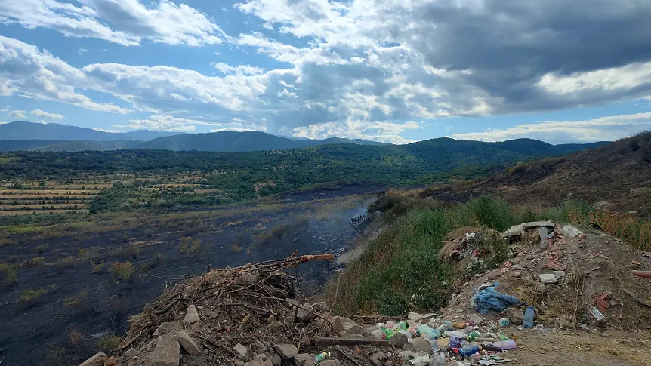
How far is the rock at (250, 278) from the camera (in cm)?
487.1
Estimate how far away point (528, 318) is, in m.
5.070
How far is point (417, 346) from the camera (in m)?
4.160
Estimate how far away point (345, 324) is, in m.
4.355
